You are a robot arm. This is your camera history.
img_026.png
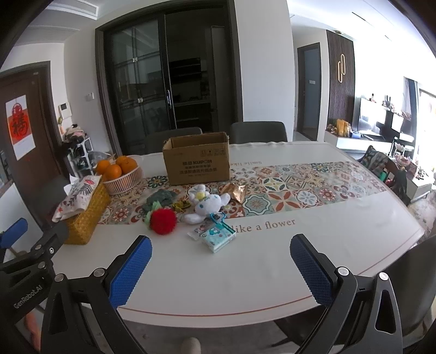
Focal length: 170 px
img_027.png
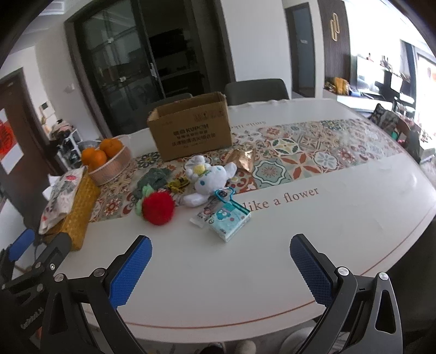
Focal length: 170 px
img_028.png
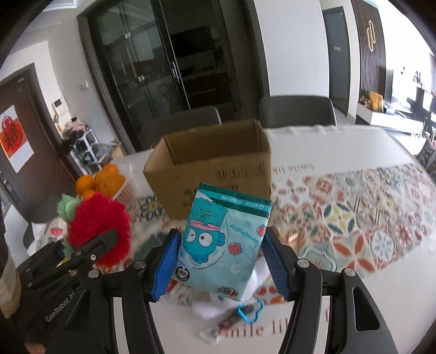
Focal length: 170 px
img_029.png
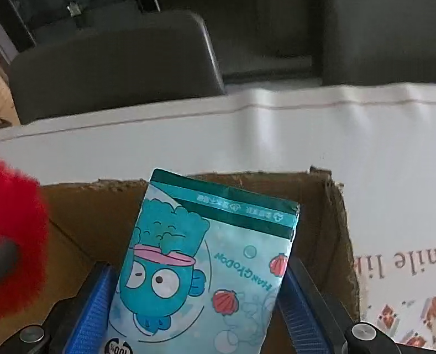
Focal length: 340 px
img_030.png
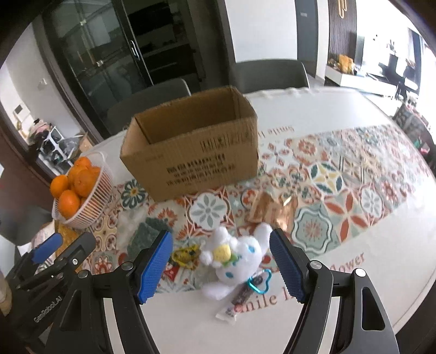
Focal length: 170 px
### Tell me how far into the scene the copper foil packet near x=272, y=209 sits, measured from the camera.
0.28 meters

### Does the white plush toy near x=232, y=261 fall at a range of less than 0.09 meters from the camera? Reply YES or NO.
NO

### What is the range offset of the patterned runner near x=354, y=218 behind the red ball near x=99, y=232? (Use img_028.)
0.17 meters

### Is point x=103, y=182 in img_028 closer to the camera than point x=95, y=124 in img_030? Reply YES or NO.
YES

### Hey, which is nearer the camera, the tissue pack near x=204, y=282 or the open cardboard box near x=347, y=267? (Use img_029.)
The tissue pack

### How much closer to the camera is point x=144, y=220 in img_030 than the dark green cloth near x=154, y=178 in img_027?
0.08 meters

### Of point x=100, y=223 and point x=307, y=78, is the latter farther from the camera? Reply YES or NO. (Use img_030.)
YES

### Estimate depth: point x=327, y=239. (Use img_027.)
0.26 meters

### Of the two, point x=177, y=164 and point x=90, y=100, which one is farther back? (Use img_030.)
Point x=90, y=100

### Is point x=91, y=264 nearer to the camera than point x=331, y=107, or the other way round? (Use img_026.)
Point x=91, y=264

